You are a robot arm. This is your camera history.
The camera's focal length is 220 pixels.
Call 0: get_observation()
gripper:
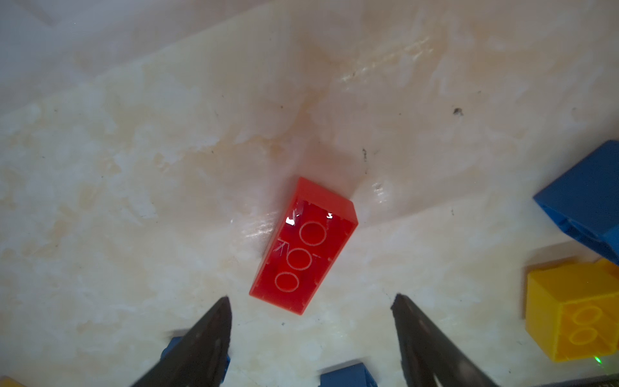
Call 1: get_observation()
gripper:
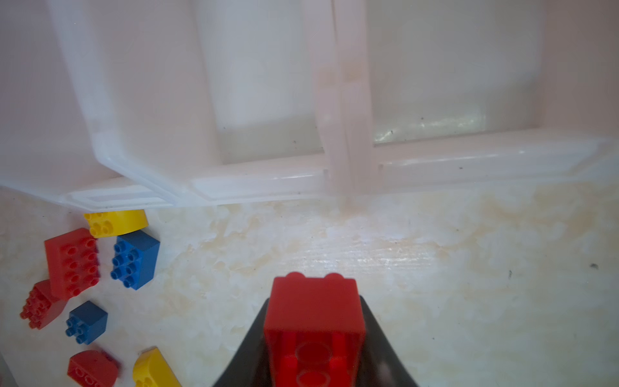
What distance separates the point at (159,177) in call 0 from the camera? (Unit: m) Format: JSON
{"answer_m": 0.120}
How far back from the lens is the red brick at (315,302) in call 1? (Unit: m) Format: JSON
{"answer_m": 0.069}
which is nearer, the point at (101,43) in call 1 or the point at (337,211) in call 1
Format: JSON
{"answer": "point at (101,43) in call 1"}
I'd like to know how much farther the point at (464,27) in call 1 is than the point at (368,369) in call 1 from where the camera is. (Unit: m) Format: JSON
{"answer_m": 0.063}
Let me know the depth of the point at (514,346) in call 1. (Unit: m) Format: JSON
{"answer_m": 0.164}
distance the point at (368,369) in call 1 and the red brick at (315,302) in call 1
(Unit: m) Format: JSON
{"answer_m": 0.023}
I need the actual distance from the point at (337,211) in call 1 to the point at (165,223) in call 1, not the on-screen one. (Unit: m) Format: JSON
{"answer_m": 0.176}
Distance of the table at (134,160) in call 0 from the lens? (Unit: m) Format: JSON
{"answer_m": 0.117}
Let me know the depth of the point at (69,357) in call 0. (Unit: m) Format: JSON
{"answer_m": 0.185}
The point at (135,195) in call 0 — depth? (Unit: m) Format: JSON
{"answer_m": 0.124}
